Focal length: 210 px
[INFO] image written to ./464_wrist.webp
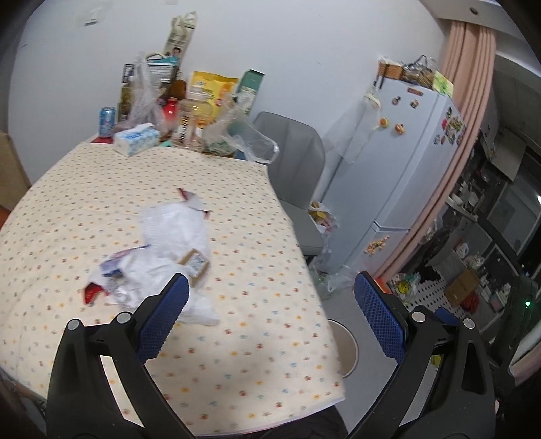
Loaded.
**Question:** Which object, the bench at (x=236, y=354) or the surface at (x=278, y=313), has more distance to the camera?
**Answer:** I'd go with the surface at (x=278, y=313).

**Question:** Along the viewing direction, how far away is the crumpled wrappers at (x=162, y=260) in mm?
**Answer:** Depth: 206 millimeters.

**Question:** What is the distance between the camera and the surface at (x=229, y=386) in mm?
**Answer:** 180 millimeters or so.

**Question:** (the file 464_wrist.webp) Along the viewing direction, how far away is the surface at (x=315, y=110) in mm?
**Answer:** Maybe 1122 millimeters.

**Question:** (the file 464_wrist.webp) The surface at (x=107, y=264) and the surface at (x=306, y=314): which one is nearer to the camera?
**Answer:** The surface at (x=107, y=264) sits closer.

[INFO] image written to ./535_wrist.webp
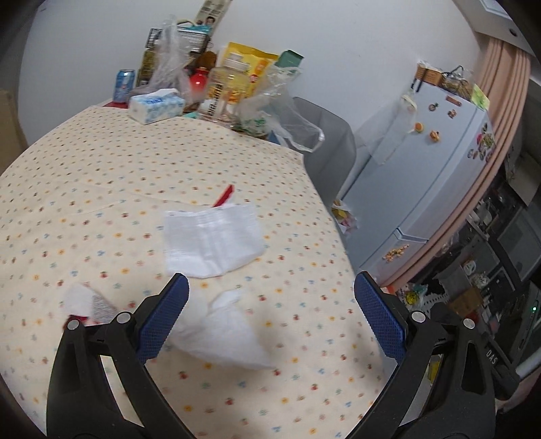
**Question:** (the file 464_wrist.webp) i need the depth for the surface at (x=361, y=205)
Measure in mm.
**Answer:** Maybe 1199 millimeters.

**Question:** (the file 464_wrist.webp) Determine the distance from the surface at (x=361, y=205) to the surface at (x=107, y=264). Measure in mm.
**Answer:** About 1267 millimeters, straight-line.

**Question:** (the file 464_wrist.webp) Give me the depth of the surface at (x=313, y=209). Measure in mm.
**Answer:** Looks like 1401 millimeters.

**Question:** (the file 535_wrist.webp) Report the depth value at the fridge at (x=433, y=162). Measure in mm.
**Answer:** The camera is 807 millimeters from the fridge at (x=433, y=162).

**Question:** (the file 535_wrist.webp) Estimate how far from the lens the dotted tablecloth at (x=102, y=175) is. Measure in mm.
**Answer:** Maybe 243 millimeters.

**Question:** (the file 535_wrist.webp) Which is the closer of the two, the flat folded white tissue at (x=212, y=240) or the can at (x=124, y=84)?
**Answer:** The flat folded white tissue sits closer.

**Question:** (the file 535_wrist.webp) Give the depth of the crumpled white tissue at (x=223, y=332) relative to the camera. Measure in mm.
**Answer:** Looks like 176 millimeters.

